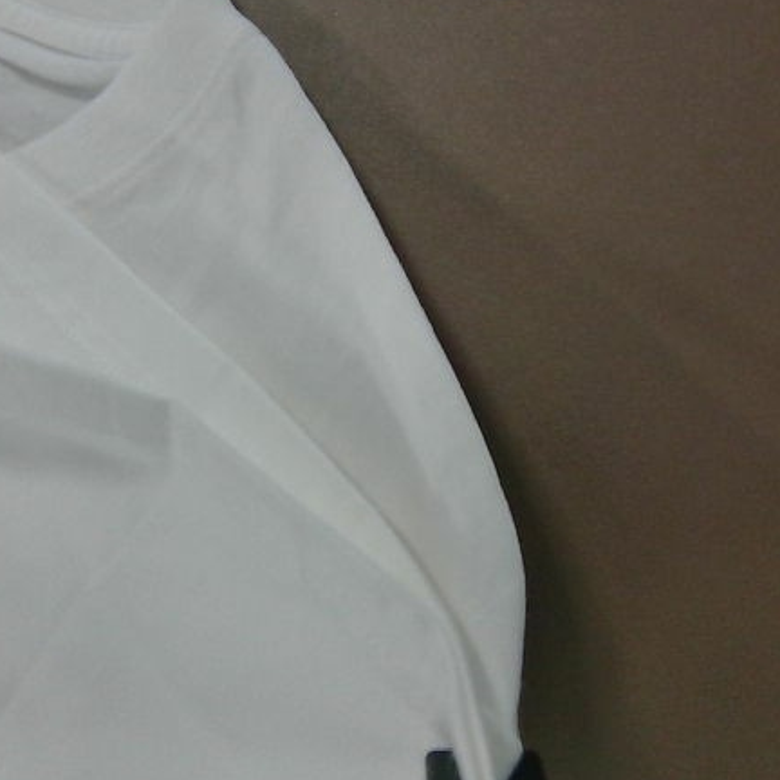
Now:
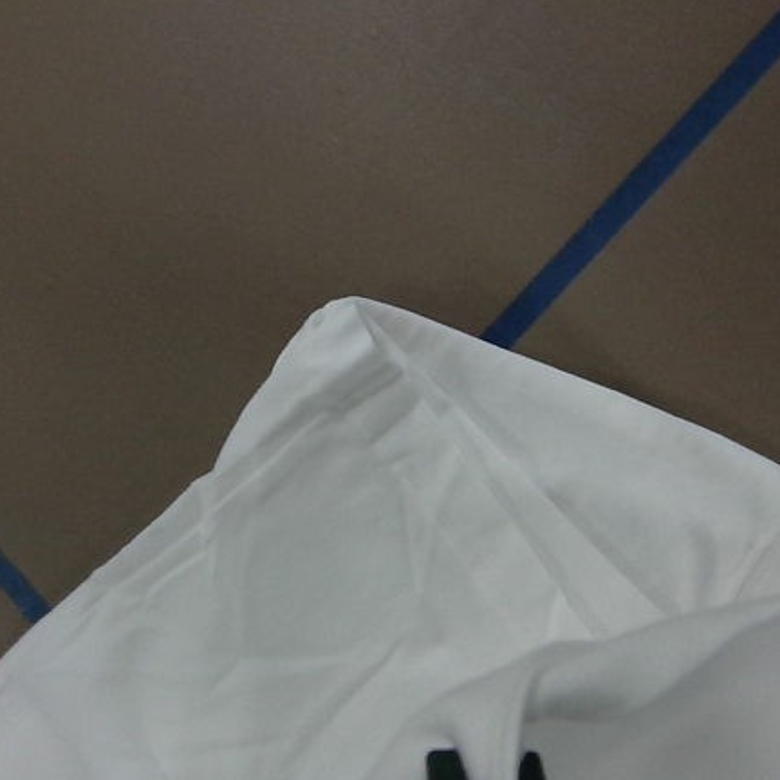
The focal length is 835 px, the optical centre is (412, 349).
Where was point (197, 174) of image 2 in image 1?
out of view
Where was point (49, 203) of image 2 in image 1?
out of view
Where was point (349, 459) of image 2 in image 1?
out of view
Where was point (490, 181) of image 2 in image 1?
out of view
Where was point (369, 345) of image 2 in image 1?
out of view
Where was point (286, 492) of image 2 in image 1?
out of view
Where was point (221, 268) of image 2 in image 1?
out of view
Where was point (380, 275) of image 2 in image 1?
out of view
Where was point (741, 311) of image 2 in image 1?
out of view
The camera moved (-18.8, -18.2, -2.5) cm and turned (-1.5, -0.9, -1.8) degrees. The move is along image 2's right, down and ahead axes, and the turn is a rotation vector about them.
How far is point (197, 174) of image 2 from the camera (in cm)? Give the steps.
Same point in image 1: out of view, so can't triangulate
Estimated depth: about 30.5 cm
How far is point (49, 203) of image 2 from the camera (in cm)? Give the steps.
Same point in image 1: out of view, so can't triangulate
Estimated depth: about 31.9 cm
